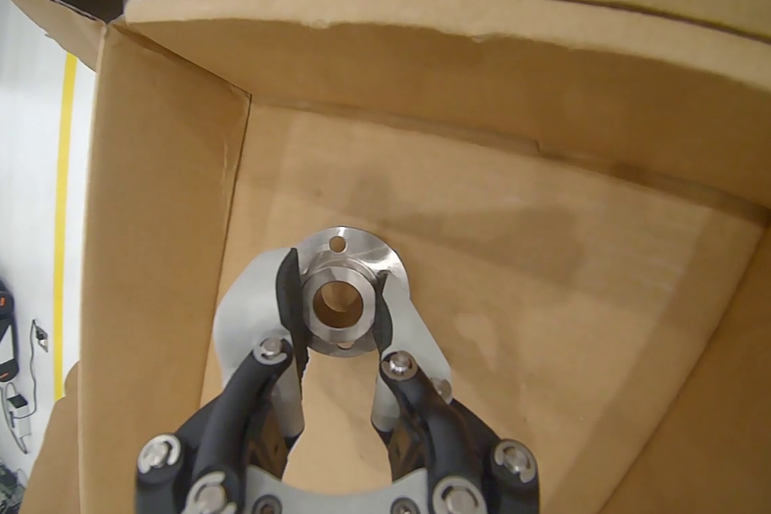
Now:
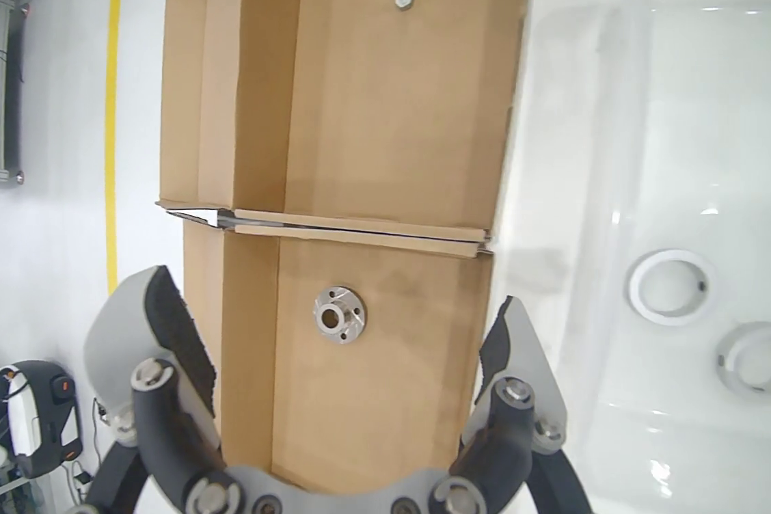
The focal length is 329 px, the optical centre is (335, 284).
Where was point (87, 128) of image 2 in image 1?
hidden
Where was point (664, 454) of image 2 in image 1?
out of view
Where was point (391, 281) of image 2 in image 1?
[489, 232]
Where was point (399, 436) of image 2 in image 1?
out of view
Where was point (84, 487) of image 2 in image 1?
[17, 411]
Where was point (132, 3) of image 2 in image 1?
out of view
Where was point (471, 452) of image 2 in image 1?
on the gripper
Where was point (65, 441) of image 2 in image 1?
out of view
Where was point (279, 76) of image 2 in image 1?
out of view
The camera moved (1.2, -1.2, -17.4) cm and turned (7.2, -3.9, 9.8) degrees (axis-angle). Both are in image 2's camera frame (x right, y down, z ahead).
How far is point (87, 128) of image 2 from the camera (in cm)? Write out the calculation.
In image 1: hidden, so can't triangulate
Estimated depth ≈ 168.6 cm
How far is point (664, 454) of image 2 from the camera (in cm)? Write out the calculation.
In image 1: out of view, so can't triangulate
Estimated depth ≈ 21.2 cm
